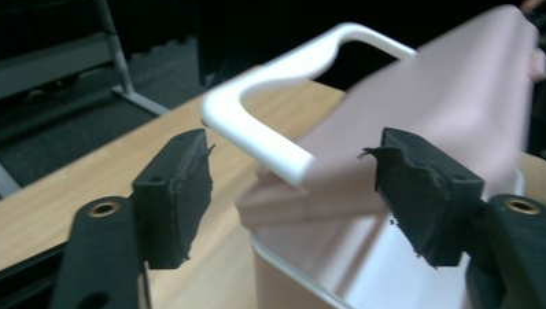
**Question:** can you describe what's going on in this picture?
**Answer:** two dark gripper fingers with worn, ragged edges reach in over a light wooden table. between them is a white bin-like thing with a tilted pale pinkish top and a white curved bar sticking up. the background is dark, with grey carpet and some metal legs off to the left.

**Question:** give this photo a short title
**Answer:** gripper reaching over a white bin

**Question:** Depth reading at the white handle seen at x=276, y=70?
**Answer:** Approximately 19.4 cm

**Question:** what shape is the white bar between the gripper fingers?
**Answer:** it's a bent, roughly u-shaped bar with rounded corners.

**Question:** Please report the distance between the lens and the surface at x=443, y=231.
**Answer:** Approximately 7.5 cm

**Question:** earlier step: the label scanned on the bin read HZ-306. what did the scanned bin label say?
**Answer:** the label read HZ-306.

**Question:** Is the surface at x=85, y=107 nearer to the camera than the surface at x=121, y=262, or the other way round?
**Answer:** The surface at x=121, y=262

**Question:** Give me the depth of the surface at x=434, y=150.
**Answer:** Approximately 8.8 cm

